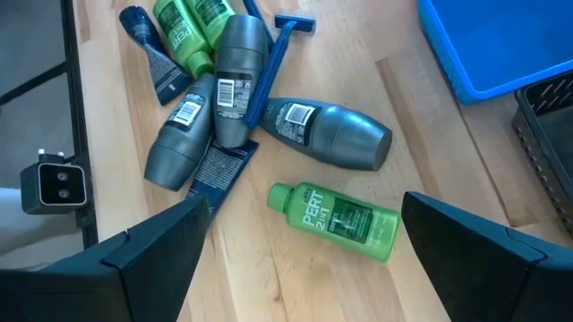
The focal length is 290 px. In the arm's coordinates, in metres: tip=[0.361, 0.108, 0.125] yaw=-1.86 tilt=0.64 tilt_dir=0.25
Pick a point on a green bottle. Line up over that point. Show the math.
Green bottle: pixel (336, 220)
Where the gripper would land: (354, 211)
Offset right in the image ≈ -0.013 m
Offset up in the image ≈ -0.006 m
Image right, in the arm's axes = (cos(yaw), sin(yaw)) = (cos(-1.86), sin(-1.86)) = (-0.285, -0.958)
Image up, in the arm's axes = (-sin(yaw), cos(yaw)) = (0.958, -0.285)
Move = offset right · image right + offset up · image up = -0.013 · (-0.285, -0.958) + (-0.006) · (0.958, -0.285) = (-0.002, 0.014) m
Goal = tip + move = (0.361, 0.108) + (-0.002, 0.014) = (0.359, 0.122) m
Length of the move = √((-0.002)² + 0.014²) = 0.014 m
Already lined up (within 0.02 m)? 0.014 < 0.02, so yes
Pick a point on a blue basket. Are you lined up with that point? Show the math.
Blue basket: pixel (497, 40)
Where the gripper would land: (354, 211)
Offset right in the image ≈ 0.109 m
Offset up in the image ≈ 0.128 m
Image right, in the arm's axes = (cos(yaw), sin(yaw)) = (cos(-1.86), sin(-1.86)) = (-0.285, -0.958)
Image up, in the arm's axes = (-sin(yaw), cos(yaw)) = (0.958, -0.285)
Move = offset right · image right + offset up · image up = 0.109 · (-0.285, -0.958) + 0.128 · (0.958, -0.285) = (0.092, -0.141) m
Goal = tip + move = (0.361, 0.108) + (0.092, -0.141) = (0.453, -0.033) m
Length of the move = √(0.092² + (-0.141)²) = 0.168 m
Lined up (within 0.02 m)? 0.168 ≥ 0.02, so no
